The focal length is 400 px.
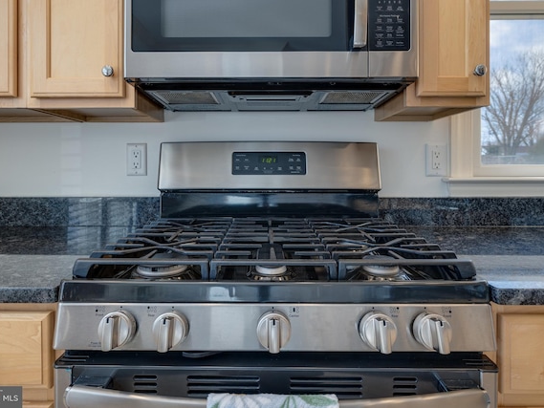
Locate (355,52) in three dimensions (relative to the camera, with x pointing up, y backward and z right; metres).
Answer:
(0.39, -1.04, 0.21)

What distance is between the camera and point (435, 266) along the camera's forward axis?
0.80 meters

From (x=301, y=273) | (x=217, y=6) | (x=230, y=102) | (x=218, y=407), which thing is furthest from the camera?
(x=230, y=102)

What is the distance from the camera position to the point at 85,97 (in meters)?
1.07

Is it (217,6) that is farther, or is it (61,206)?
(61,206)

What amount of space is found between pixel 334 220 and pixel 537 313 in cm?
65

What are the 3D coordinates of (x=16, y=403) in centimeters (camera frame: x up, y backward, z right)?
(-37, -73, -48)

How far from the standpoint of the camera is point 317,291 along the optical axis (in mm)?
705

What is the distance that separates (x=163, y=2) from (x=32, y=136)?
2.36 ft

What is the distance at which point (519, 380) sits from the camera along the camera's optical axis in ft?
2.42

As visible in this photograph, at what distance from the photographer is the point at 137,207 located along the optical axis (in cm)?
138

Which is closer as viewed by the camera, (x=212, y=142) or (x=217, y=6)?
(x=217, y=6)

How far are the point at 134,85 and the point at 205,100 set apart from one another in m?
0.24

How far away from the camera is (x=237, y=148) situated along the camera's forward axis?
132cm

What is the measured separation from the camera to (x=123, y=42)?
1.04 meters

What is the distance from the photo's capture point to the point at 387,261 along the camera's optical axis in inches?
29.6

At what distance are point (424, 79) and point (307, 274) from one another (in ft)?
2.06

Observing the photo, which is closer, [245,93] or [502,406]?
[502,406]

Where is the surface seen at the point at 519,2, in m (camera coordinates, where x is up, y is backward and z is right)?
(0.70, -1.41, 0.86)

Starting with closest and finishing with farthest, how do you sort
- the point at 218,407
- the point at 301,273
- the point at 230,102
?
the point at 218,407 → the point at 301,273 → the point at 230,102

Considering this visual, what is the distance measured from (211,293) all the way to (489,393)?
53 centimetres

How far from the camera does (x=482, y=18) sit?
3.49 feet

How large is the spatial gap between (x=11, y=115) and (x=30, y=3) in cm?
39
